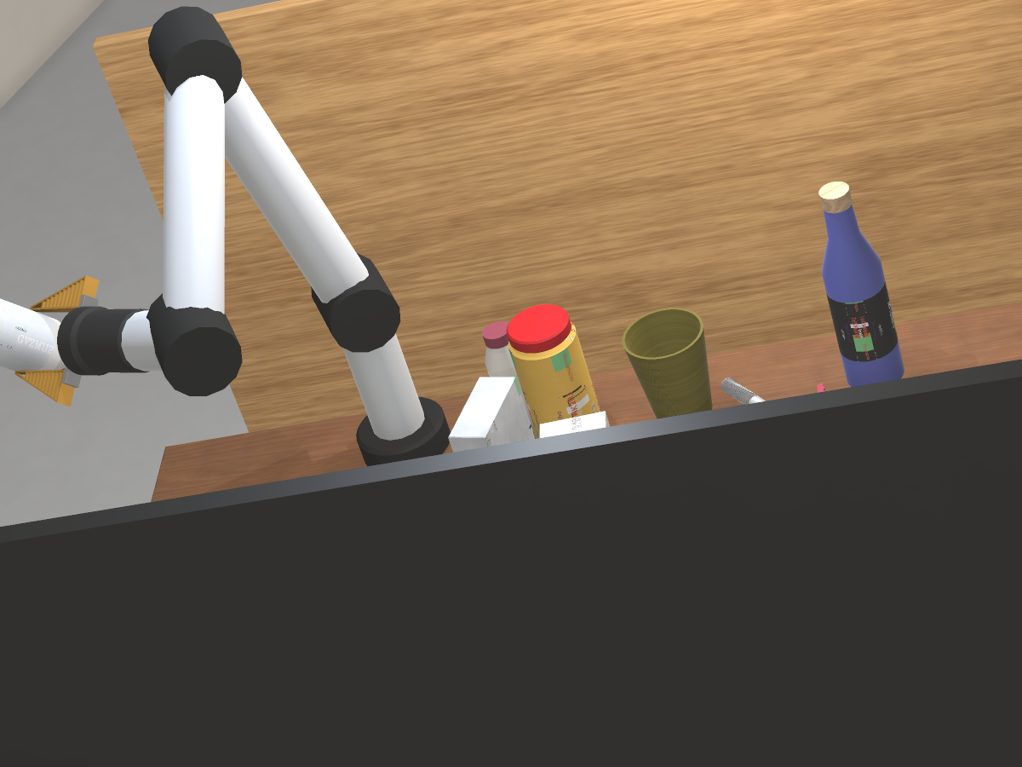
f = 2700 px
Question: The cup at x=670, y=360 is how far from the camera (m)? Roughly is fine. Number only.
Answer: 2.7

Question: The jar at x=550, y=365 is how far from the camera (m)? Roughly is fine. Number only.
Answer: 2.7

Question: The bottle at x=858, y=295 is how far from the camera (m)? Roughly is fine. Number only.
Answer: 2.7

